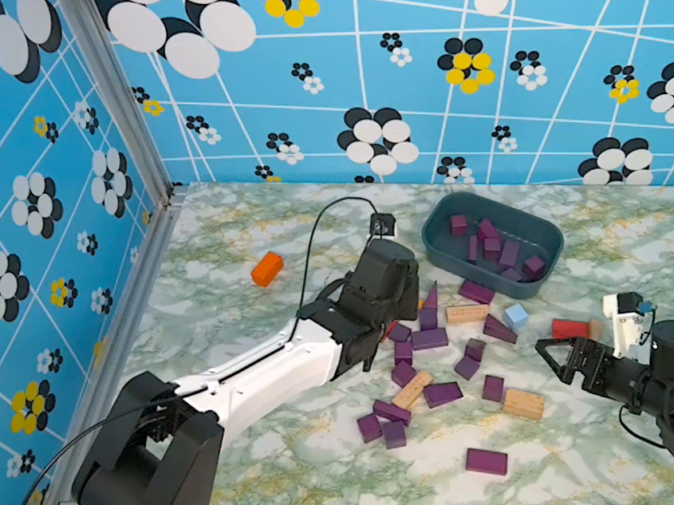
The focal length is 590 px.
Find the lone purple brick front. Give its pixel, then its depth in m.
(475, 459), 0.871 m
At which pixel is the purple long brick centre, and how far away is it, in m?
(440, 393), 0.943 m
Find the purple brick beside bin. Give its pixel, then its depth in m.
(467, 289), 1.060 m
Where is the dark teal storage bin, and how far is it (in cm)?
(510, 252), 110.9 cm
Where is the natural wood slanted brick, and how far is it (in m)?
(409, 395), 0.934 m
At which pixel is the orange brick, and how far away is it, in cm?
(265, 272), 106.9 cm
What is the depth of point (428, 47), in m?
1.024
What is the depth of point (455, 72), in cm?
106.4
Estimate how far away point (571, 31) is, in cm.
99.9
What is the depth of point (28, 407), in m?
0.851
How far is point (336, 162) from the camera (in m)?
1.219
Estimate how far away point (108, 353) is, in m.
1.048
